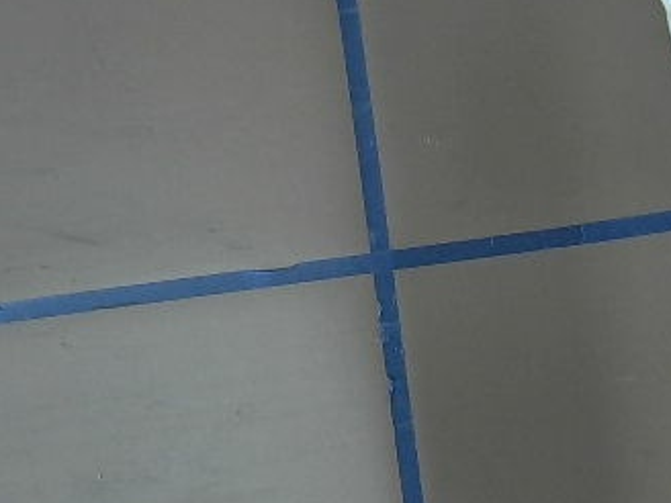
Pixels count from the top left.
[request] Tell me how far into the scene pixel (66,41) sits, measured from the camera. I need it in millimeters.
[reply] 453 mm
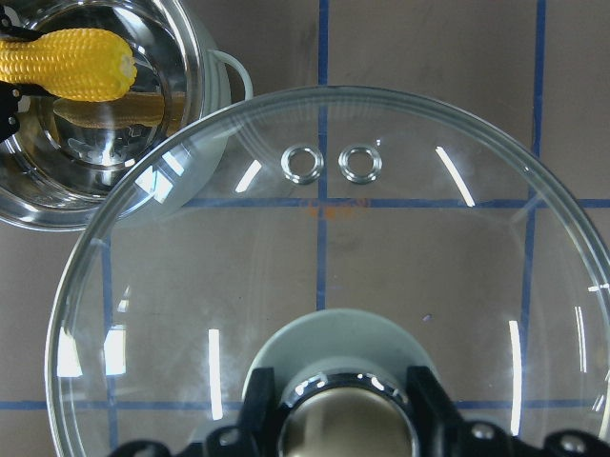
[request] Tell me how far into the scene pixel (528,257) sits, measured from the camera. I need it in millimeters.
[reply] 488 mm
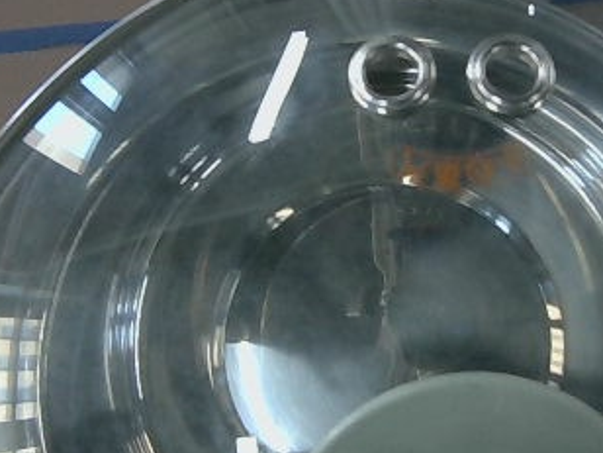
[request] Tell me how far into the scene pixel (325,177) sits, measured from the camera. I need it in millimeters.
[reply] 221 mm
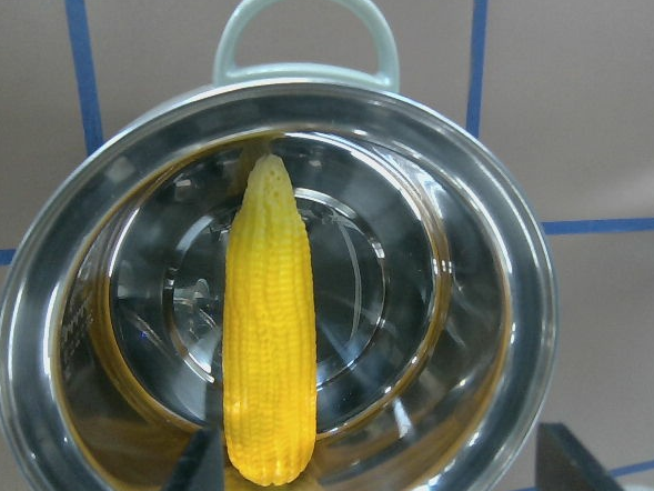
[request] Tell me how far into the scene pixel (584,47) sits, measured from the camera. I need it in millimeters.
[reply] 345 mm
